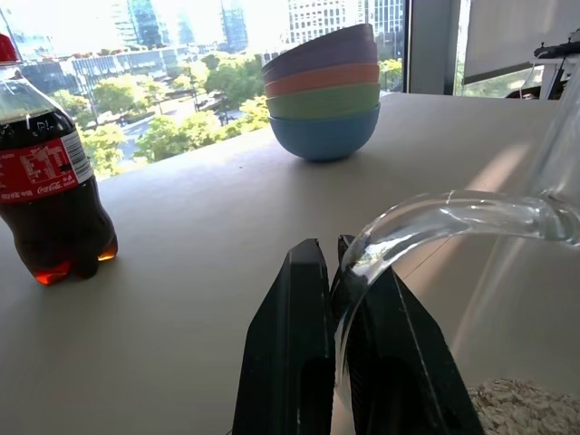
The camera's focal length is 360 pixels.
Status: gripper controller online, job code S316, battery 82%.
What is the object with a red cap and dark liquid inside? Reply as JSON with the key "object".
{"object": "bottle"}

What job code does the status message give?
The job code is S316.

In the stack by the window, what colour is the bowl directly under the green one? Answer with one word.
Blue

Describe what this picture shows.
A black gripper holds the handle of a clear container with flakes in it, above a pale table by a window, with a soda and some colourful bowls nearby.

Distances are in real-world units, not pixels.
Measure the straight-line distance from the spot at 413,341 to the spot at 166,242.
23.0 centimeters

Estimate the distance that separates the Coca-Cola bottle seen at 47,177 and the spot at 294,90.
21.8 centimeters

